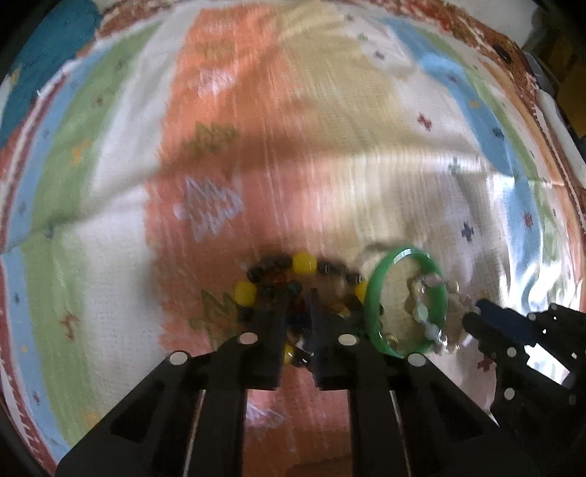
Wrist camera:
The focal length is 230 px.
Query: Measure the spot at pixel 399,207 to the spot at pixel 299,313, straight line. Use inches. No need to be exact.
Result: about 4 in
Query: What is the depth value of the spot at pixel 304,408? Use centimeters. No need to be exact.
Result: about 11 cm
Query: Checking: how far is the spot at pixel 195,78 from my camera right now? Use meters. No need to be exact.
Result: about 0.15 m
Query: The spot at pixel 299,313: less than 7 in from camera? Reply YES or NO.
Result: YES
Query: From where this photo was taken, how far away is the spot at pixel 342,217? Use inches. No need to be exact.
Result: about 5 in
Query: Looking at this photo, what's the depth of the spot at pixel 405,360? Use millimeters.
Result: about 64 mm
